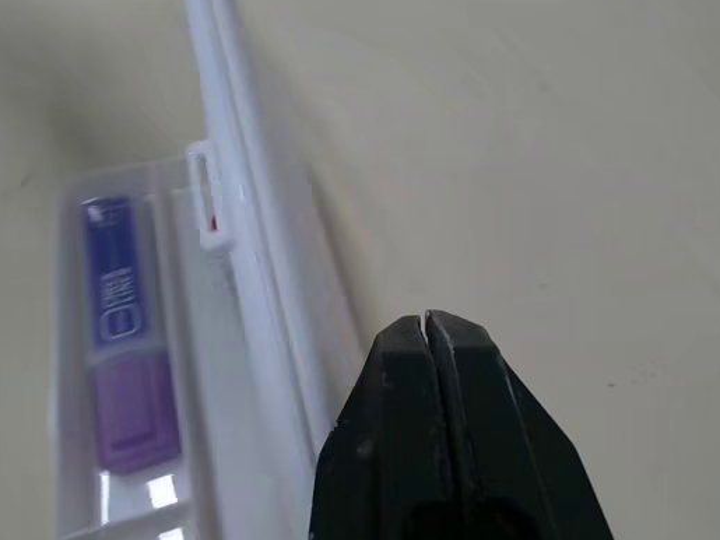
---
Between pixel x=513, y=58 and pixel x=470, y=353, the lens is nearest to pixel x=470, y=353.
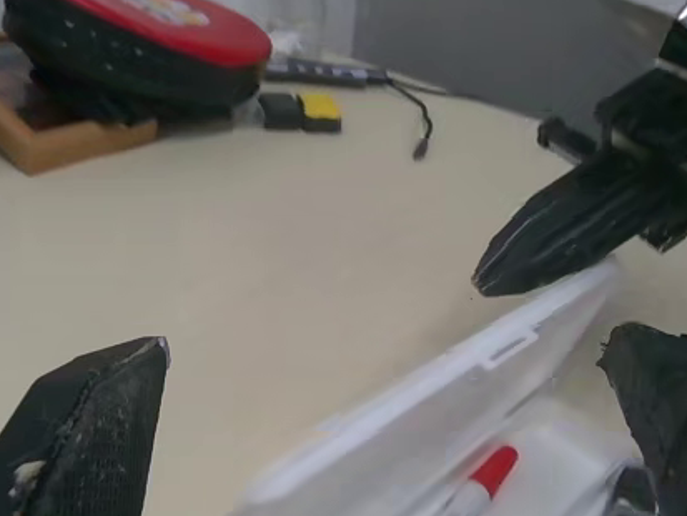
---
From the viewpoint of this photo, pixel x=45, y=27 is 529 mm away.
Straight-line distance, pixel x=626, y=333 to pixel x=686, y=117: 168 mm.
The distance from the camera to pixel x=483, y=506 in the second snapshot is 276 mm.
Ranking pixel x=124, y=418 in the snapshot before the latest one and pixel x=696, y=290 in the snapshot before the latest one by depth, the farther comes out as pixel x=696, y=290 in the snapshot before the latest one.
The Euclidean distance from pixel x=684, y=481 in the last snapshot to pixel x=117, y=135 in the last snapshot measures 586 mm.
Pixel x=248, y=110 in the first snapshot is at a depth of 129 mm.
